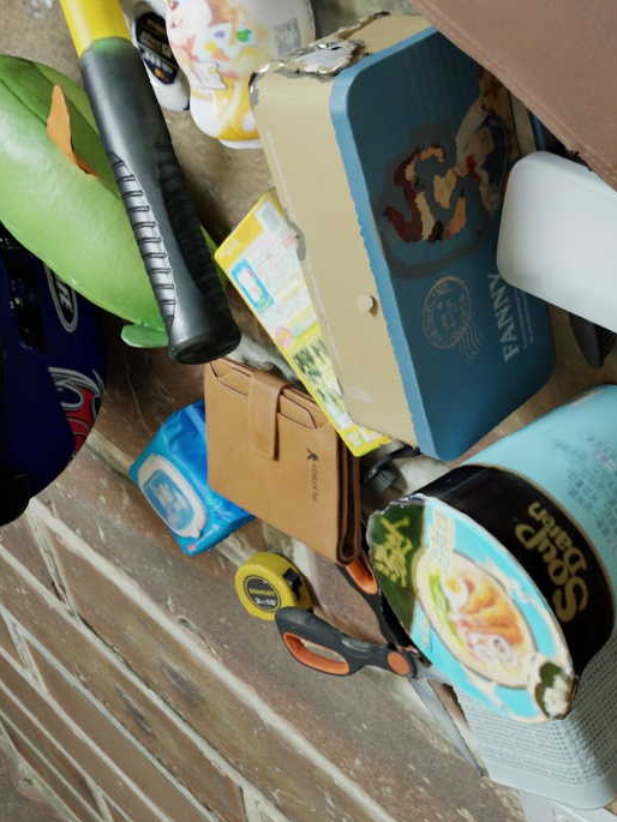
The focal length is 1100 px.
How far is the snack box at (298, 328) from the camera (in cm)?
58.5
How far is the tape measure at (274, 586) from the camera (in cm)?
85.4
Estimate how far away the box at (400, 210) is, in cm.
45.7
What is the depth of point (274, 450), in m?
0.674
